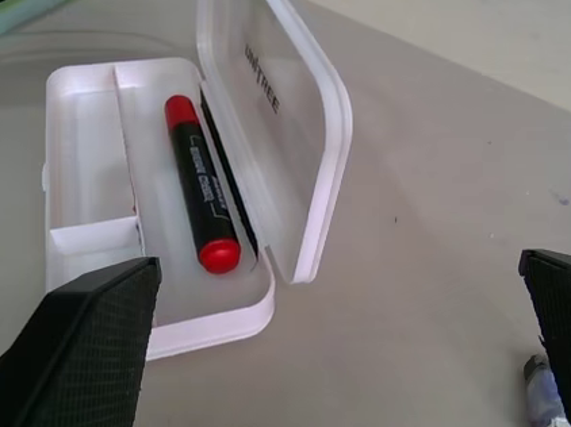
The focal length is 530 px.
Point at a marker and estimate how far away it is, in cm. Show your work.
Pixel: (217, 243)
Opposite edges: (181, 188), (218, 180)
Size in pixels = √((218 − 181)² + (188 − 180)²) = 38 px
Real size ≈ 1.7 cm
Distance from the camera = focal length × real size ÷ size in pixels = 530 × 1.7 ÷ 38 = 23.7 cm
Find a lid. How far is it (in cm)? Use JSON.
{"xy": [276, 95], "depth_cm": 20.2}
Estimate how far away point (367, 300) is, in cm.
23.1
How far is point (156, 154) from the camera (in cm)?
28.3
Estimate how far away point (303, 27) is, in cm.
17.5
